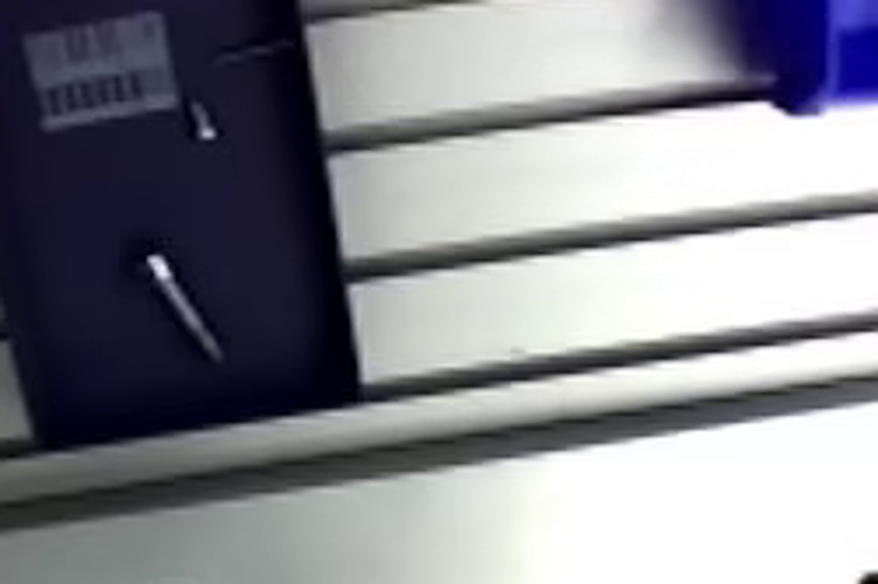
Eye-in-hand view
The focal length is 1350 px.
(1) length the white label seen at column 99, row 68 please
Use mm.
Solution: Around 51 millimetres long.
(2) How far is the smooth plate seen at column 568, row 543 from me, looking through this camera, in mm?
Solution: It's 538 millimetres away.
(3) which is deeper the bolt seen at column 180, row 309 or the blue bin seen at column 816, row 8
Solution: The bolt, by depth.
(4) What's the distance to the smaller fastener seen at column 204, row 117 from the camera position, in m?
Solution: That's 0.472 metres.
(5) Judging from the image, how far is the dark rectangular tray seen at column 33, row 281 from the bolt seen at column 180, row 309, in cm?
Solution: Best guess: 5.8 centimetres.
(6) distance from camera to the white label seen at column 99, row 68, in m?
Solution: Somewhere near 0.467 metres.
